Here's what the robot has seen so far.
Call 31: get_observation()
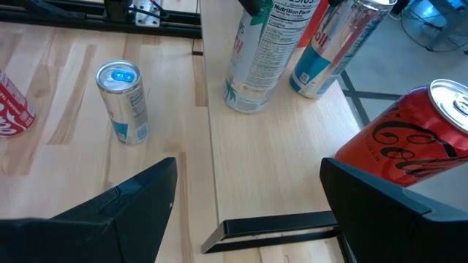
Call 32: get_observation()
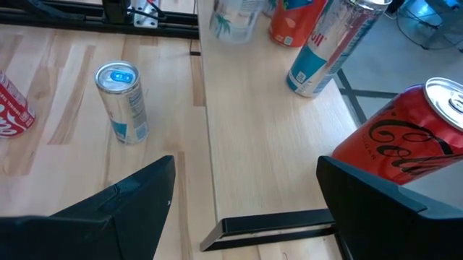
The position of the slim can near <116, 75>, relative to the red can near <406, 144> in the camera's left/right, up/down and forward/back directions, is 27.6 centimetres to the left, 7.8 centimetres up and 11.3 centimetres forward.
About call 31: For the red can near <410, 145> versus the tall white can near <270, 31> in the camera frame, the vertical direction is down.
